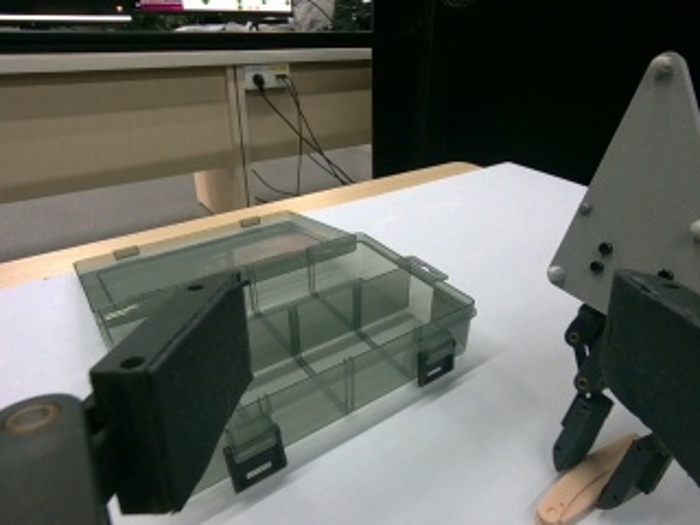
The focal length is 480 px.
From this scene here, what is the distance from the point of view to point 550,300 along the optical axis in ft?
1.24

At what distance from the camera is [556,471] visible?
233 millimetres

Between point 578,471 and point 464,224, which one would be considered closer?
point 578,471

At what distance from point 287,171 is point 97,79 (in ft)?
2.27

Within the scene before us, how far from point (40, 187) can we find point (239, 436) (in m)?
1.11

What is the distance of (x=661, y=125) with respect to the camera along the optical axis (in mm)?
138

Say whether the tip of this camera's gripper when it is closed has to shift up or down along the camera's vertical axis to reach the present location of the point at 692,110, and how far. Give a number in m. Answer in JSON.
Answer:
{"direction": "up", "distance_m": 0.053}

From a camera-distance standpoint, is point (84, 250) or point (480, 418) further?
point (84, 250)

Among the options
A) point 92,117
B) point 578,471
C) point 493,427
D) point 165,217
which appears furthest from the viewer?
point 165,217

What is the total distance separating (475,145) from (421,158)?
151 mm

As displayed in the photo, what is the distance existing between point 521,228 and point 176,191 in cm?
213.4

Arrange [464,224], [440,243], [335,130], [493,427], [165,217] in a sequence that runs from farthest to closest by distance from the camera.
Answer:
[165,217] > [335,130] > [464,224] > [440,243] > [493,427]

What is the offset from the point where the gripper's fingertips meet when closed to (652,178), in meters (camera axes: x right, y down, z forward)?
(0.075, -0.034, 0.028)

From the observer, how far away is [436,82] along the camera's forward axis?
47.09 inches

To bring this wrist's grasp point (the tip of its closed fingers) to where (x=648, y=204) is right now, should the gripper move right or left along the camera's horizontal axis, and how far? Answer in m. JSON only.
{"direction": "right", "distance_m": 0.075}

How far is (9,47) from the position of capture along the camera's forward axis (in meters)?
0.99

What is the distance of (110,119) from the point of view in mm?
1109

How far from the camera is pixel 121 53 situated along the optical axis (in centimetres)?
105.1

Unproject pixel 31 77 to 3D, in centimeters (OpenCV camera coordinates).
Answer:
(-64.5, -37.7, 101.9)

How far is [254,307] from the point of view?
1.179 feet

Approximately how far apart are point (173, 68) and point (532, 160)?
0.86 metres

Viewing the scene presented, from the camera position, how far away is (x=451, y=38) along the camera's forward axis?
1.17 m

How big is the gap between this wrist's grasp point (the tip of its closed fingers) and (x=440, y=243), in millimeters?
367

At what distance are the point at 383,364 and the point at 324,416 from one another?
0.140ft

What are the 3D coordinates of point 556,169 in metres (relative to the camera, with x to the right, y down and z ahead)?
(0.468, -0.211, 1.037)

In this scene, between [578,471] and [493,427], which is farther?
[493,427]

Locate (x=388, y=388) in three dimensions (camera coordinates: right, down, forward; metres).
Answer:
(0.023, 0.074, 0.279)
